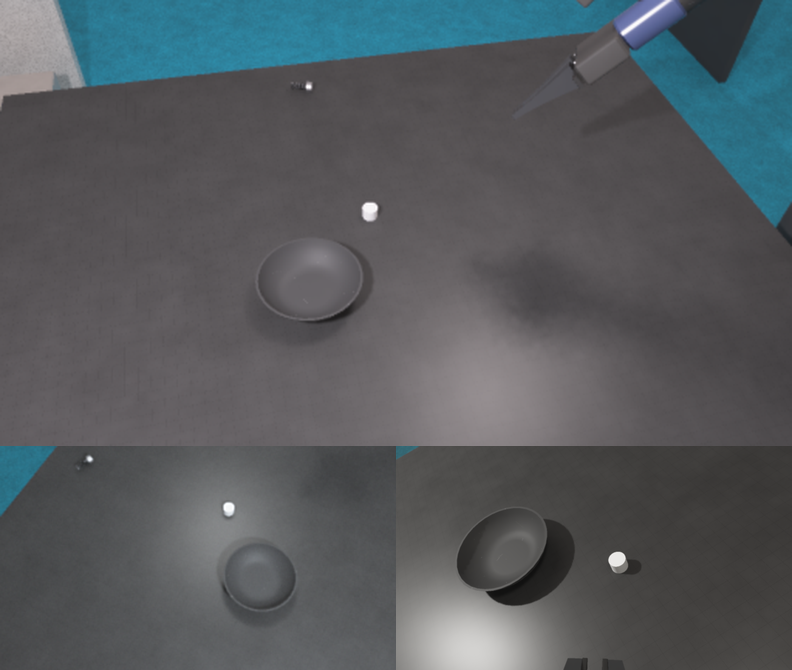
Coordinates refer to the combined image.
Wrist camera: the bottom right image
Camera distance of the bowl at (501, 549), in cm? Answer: 49.1 centimeters
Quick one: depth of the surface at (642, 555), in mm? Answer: 420 millimeters
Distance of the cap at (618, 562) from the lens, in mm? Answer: 404 millimeters
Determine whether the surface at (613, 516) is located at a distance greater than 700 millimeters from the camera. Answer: Nope
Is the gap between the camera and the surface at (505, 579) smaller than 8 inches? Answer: Nope
